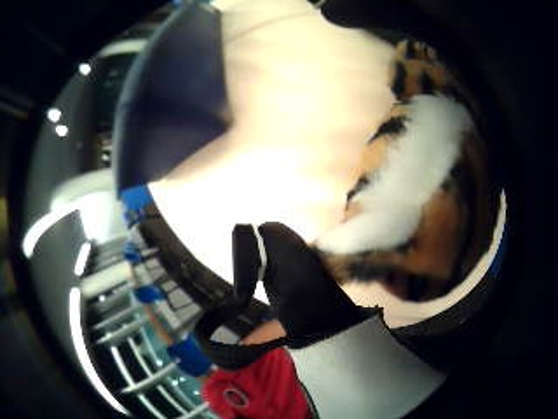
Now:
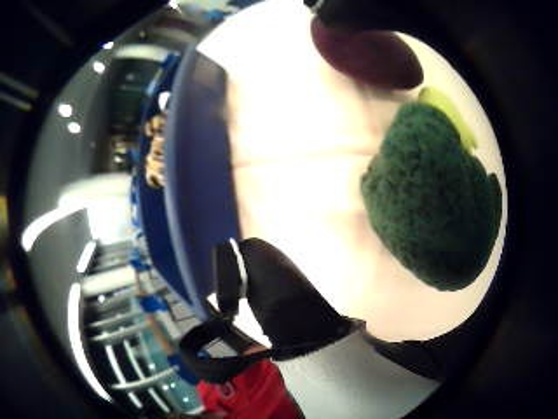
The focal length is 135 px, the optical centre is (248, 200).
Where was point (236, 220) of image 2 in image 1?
[220, 67]
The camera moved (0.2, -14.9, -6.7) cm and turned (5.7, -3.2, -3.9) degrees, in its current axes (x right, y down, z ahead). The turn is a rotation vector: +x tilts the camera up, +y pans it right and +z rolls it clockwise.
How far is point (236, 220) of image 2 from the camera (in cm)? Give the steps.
In image 1: (220, 67)
Lens distortion: too large to triangulate
Estimated depth ≈ 17.7 cm
